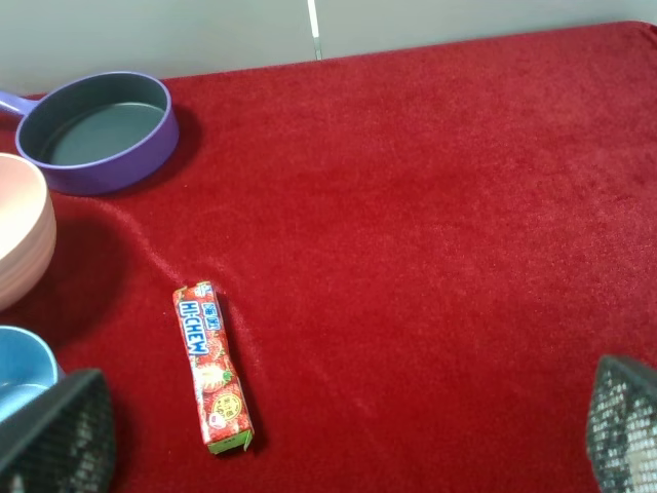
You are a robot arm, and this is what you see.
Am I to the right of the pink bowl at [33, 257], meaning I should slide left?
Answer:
Yes.
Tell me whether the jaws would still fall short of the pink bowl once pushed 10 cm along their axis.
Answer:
Yes.
